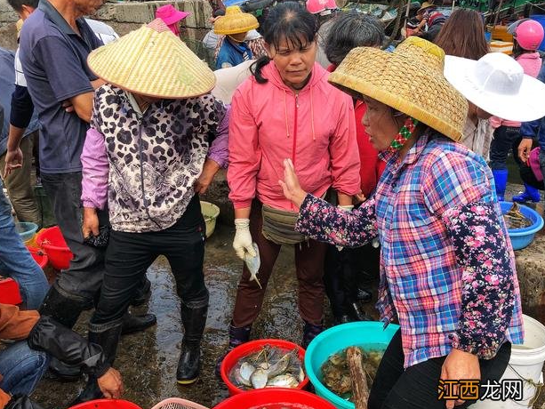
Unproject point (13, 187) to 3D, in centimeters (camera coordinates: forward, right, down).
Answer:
(466, -260, -17)

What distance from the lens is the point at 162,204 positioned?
2.50 metres

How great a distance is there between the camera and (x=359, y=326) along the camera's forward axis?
2.90 m

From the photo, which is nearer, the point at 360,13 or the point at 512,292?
the point at 512,292

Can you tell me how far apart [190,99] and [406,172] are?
134 centimetres

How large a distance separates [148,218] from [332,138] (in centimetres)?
117

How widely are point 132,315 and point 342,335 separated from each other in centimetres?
170

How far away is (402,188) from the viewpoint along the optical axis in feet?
5.58

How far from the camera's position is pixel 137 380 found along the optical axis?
3090mm

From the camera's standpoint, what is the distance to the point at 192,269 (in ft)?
9.08

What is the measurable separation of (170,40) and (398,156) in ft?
4.45

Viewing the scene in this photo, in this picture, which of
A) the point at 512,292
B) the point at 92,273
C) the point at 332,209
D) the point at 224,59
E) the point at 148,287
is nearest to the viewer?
the point at 512,292

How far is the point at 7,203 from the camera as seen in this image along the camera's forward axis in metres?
3.09

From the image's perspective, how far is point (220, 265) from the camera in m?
4.51

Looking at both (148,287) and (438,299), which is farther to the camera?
(148,287)

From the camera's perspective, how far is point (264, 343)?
9.53ft

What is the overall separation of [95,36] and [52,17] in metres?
0.42

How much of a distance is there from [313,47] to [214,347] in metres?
2.18

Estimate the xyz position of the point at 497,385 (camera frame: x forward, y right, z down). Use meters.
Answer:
(2.13, 1.03, 0.83)

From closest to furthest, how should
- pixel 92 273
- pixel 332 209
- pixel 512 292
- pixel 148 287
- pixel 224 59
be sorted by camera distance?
pixel 512 292, pixel 332 209, pixel 92 273, pixel 148 287, pixel 224 59

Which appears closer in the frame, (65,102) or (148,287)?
(65,102)

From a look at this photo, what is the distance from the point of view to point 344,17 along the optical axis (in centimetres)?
321

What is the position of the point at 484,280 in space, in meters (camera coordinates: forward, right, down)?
(1.47, 0.67, 0.24)
